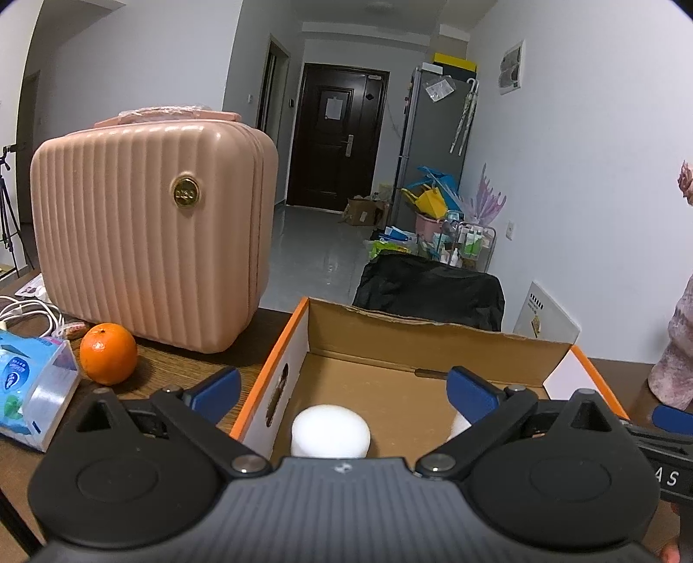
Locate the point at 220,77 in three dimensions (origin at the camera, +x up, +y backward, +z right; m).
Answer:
(1.612, -1.944, -0.944)

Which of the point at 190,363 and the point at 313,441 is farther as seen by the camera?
the point at 190,363

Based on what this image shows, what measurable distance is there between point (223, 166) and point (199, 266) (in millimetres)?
89

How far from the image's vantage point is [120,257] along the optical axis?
26.2 cm

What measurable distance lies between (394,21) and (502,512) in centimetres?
435.3

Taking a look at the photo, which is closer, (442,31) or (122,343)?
(122,343)

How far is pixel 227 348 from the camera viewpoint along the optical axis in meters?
0.340

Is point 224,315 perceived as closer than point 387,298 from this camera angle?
Yes

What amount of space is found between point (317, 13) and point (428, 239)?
3206 millimetres

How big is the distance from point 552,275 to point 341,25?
404.0 centimetres

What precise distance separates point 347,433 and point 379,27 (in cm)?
456.3

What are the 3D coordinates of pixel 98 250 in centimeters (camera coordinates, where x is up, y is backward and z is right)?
(4.1, -26.1, -25.3)

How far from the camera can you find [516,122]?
1.501 metres

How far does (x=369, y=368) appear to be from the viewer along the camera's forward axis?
1.149 ft

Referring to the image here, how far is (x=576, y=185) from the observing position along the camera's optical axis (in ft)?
3.177

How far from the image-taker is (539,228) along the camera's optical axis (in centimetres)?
125.6

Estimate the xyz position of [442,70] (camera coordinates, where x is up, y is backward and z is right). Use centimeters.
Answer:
(190.4, -224.8, 84.7)

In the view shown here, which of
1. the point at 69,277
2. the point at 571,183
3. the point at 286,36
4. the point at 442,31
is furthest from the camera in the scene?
the point at 286,36

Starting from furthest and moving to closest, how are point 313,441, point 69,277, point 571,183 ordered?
point 571,183, point 69,277, point 313,441

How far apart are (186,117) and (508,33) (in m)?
2.362

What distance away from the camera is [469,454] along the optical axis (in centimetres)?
6.2

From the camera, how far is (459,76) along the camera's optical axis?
88.10 inches

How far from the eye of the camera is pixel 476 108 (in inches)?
87.11
